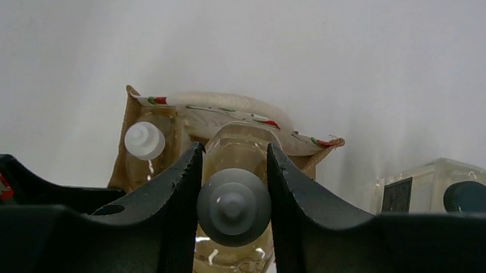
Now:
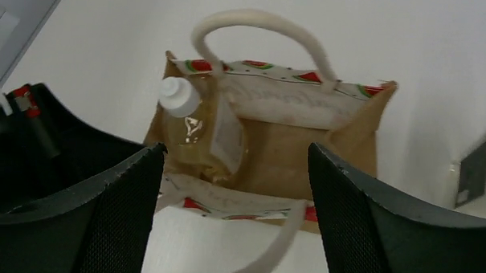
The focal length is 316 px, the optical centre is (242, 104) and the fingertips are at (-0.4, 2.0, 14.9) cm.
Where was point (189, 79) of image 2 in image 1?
[154, 121]
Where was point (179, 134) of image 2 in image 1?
[140, 173]
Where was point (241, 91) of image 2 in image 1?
[198, 119]
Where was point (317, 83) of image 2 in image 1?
[276, 127]
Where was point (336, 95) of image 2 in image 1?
[291, 138]
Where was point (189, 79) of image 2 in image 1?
[153, 116]
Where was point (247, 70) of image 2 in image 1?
[209, 107]
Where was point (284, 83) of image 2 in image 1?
[244, 121]
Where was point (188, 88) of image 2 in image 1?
[156, 134]
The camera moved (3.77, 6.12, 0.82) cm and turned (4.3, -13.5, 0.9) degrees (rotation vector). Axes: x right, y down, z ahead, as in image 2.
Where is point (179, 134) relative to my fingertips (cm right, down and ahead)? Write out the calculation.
Match in image 1: (140, 173)
Lens distortion: small
Without the rotation = (140, 173) rotated by (-4.3, 13.5, -0.9) degrees = (218, 196)
Shift in y = 196 − 134 = 62 px
Pixels from centre = 196 − 104 = 92 px
Depth = (focal length × move down − pixels from centre × move ahead) / shift = (316 × 6.12 − 92 × 0.82) / 62 = (1933.92 − 75.44) / 62 = 1858.48 / 62 = 30.0 cm
Right of the camera = (x − centre x) × depth / focal length = (179 − 242) × 30.0 / 316 = -6.0 cm
Down from the camera = (y − centre y) × depth / focal length = (134 − 104) × 30.0 / 316 = 2.8 cm
Offset = (right, down, depth) − fingertips = (-6.0, 2.8, 30.0) − (-0.4, 2.0, 14.9) = (-5.6, 0.8, 15.1) cm
Between the fingers? no
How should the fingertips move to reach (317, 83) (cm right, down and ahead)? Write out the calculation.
Match in image 1: (276, 127)
Lens distortion: small
Without the rotation = (276, 127) rotated by (-4.3, 13.5, -0.9) degrees = (356, 152)
Shift in y = 152 − 83 = 69 px
Pixels from centre = 152 − 104 = 48 px
Depth = (focal length × move down − pixels from centre × move ahead) / shift = (316 × 6.12 − 48 × 0.82) / 69 = (1933.92 − 39.36) / 69 = 1894.56 / 69 = 27.5 cm
Right of the camera = (x − centre x) × depth / focal length = (317 − 242) × 27.5 / 316 = 6.5 cm
Down from the camera = (y − centre y) × depth / focal length = (83 − 104) × 27.5 / 316 = -1.8 cm
Offset = (right, down, depth) − fingertips = (6.5, -1.8, 27.5) − (-0.4, 2.0, 14.9) = (6.9, -3.8, 12.6) cm
Between the fingers? no
